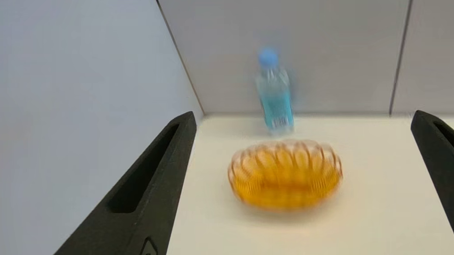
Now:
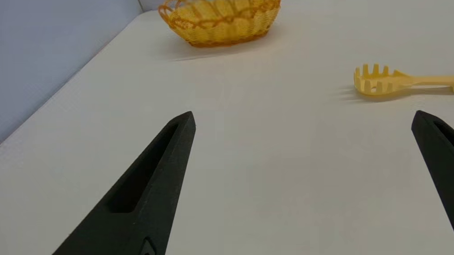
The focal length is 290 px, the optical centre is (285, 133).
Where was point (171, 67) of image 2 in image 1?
[239, 233]
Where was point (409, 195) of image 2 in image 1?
out of view
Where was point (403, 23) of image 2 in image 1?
out of view
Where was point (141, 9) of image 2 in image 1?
[204, 114]
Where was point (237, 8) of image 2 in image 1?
[298, 162]
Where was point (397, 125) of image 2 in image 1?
out of view
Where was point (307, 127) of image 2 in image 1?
out of view
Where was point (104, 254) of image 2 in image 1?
on the gripper
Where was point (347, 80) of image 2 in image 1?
out of view
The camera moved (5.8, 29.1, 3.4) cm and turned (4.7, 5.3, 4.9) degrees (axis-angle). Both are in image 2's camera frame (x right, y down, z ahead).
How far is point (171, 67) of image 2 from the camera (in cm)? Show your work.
Match in image 1: (239, 233)
Lens distortion: small
Corrected for the turn = (239, 233) rotated by (-4.7, -5.3, -4.9) degrees = (219, 268)
Shift in y = 268 - 67 = 201 px
Pixels from centre = 268 - 133 = 135 px
Depth = (focal length * move down - pixels from centre * move ahead) / shift = (290 * 29.1 - 135 * 3.4) / 201 = (8439 - 459) / 201 = 7980 / 201 = 39.7 cm
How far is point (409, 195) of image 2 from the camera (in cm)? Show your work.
Match in image 1: out of view, so can't triangulate
Depth by eye ~ 20.2 cm
